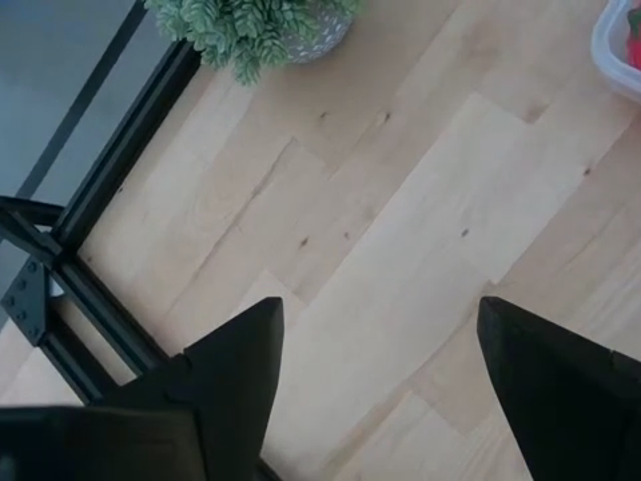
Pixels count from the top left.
- how about point <259, 366>, is it farther than 5.1 centimeters from the camera
Answer yes or no.
- Yes
- What's the distance to point <26, 100> from the camera position? No need to be exact. Use a full sentence.
- The camera's distance to point <26, 100> comes out to 171 centimeters.
- Tell me which of point <0, 47> and point <333, 332> sits nearer to the lens. Use a full sentence.
- Looking at point <0, 47> and point <333, 332>, the camera sits closer to point <333, 332>.
- Estimate the camera's range to point <466, 187>. No need to be exact. Use a full sentence.
- The z-distance from the camera to point <466, 187> is 29 centimeters.
- Give me the depth of point <257, 131>. No need to be exact. Use a full sentence.
- The estimated depth of point <257, 131> from the camera is 35 centimeters.
- depth from camera for point <359, 258>
No need to be exact. Use a full sentence.
- The camera sees point <359, 258> at a depth of 31 centimeters.
